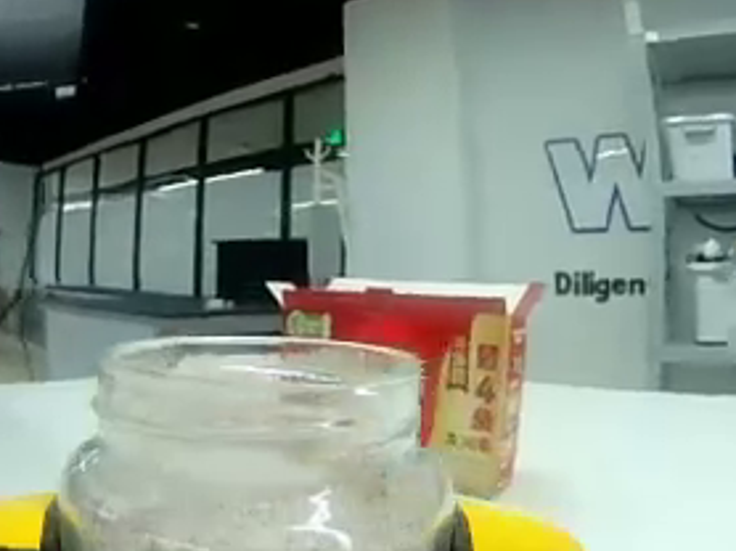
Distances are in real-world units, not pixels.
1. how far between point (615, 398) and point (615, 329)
1.76 meters.
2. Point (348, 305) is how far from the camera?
0.53 meters.
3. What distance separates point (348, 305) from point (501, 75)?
2.55 meters.
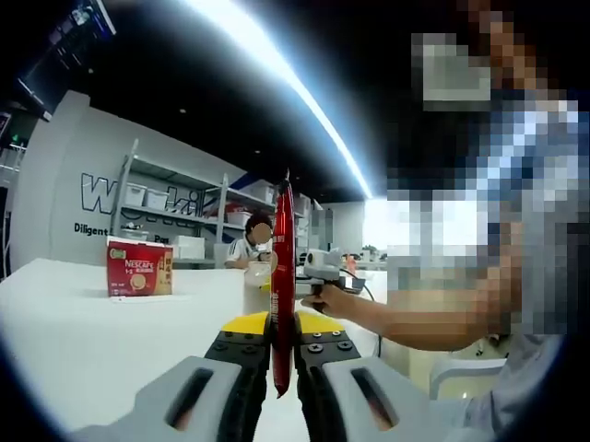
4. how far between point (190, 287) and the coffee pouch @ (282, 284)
0.79 meters.
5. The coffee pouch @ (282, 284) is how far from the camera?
0.10 meters.
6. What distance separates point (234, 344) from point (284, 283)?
0.04 meters.
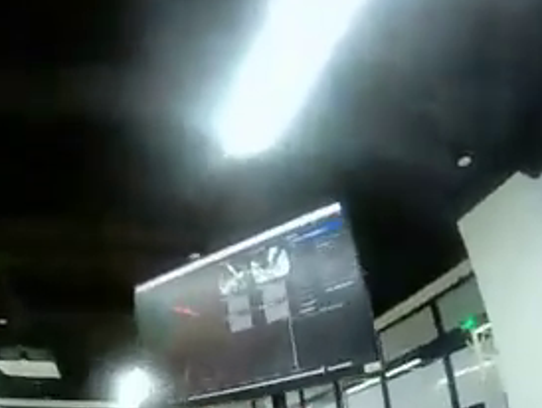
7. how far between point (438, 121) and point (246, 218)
1.45 meters.
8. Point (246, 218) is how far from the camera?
2.92 meters.
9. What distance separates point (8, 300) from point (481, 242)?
4.11 meters.
